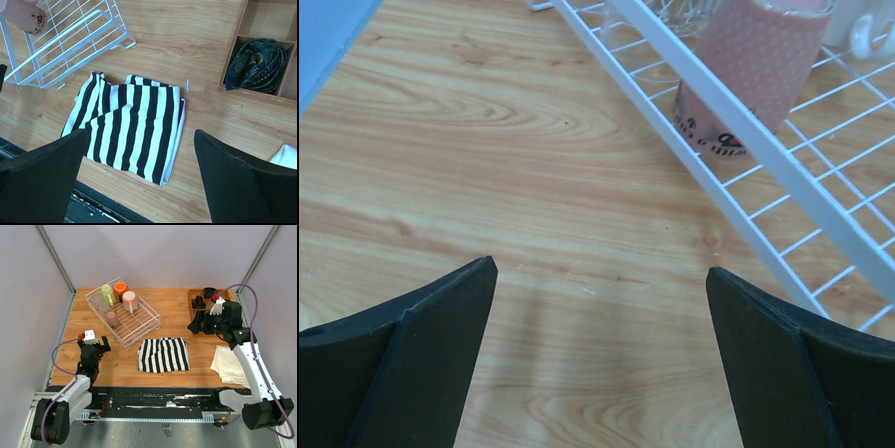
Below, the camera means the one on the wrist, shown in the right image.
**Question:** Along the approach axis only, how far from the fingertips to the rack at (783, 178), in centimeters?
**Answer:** About 3.6 cm.

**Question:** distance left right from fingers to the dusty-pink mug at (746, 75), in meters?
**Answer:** About 0.070 m to the right, I think.

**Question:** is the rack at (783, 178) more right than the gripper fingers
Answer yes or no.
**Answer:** Yes

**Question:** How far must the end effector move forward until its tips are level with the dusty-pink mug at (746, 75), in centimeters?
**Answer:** The dusty-pink mug at (746, 75): 9.2 cm.

